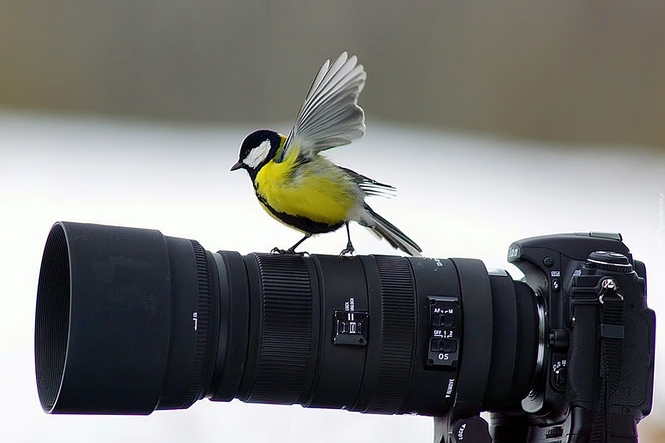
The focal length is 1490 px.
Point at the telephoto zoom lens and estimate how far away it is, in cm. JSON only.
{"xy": [274, 329], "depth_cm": 86.1}
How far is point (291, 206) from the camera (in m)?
0.930
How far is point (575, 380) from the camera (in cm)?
86.0
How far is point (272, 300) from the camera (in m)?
0.865
